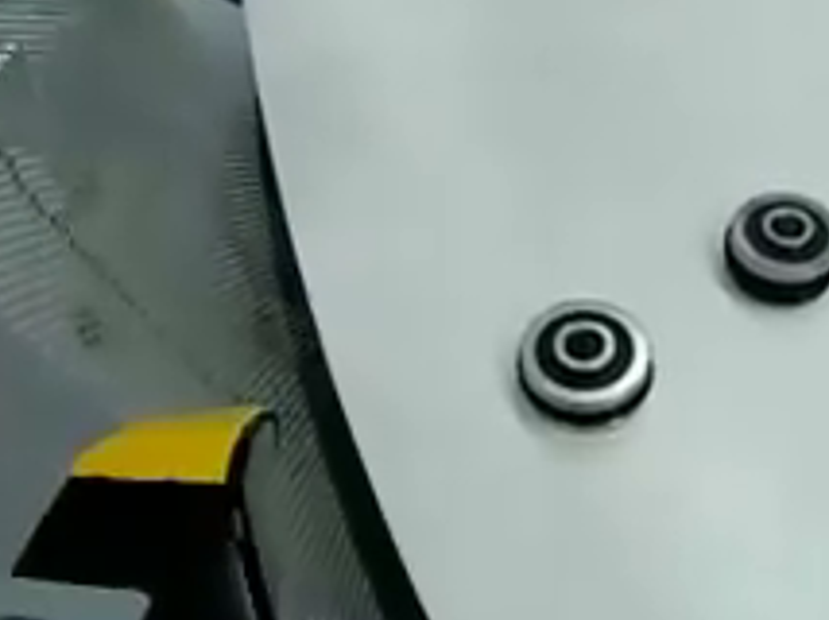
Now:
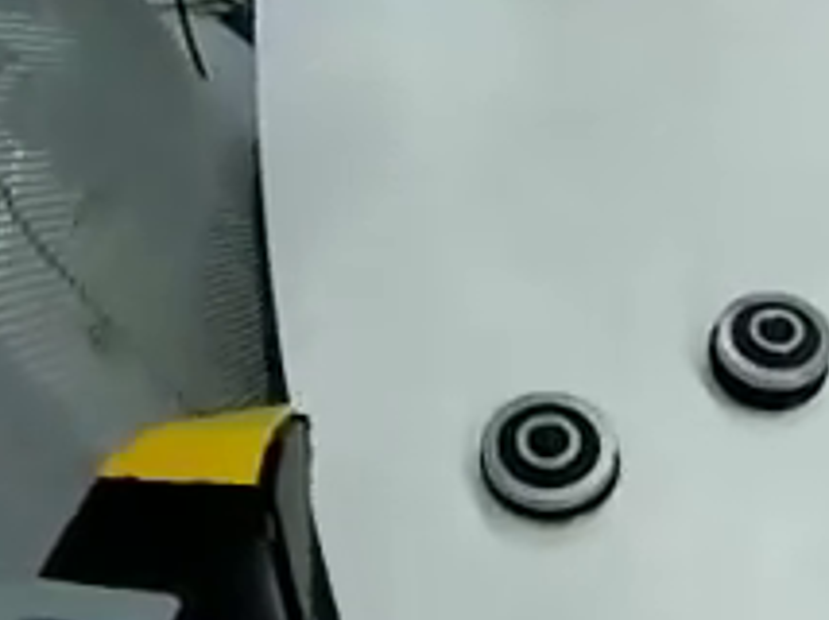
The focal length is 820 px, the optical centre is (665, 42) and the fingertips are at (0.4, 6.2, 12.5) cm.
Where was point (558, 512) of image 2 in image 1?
[598, 414]
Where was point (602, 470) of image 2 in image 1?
[637, 371]
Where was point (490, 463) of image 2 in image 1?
[527, 370]
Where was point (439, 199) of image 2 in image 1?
[441, 132]
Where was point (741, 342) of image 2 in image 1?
[755, 240]
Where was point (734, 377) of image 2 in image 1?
[750, 274]
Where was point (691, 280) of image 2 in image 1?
[697, 189]
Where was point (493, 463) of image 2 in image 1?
[531, 370]
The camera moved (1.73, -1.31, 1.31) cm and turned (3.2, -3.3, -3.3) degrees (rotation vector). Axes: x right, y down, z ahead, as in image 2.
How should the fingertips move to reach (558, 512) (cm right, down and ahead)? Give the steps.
In image 1: (598, 414)
Lens distortion: too large to triangulate
Depth ≈ 21.4 cm
Right of the camera ≈ -3.2 cm
Down from the camera ≈ 14.0 cm
From the fingertips = (right, down, depth) − fingertips = (-3.2, 14.0, 21.4) − (0.4, 6.2, 12.5) = (-3.6, 7.8, 8.9) cm
Between the fingers? no
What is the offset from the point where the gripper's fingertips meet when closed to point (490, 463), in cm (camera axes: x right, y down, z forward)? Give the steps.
In image 1: (527, 370)
Lens distortion: too large to triangulate
Depth ≈ 22.1 cm
Right of the camera ≈ -5.3 cm
Down from the camera ≈ 12.7 cm
From the fingertips = (right, down, depth) − fingertips = (-5.3, 12.7, 22.1) − (0.4, 6.2, 12.5) = (-5.7, 6.5, 9.6) cm
Between the fingers? no
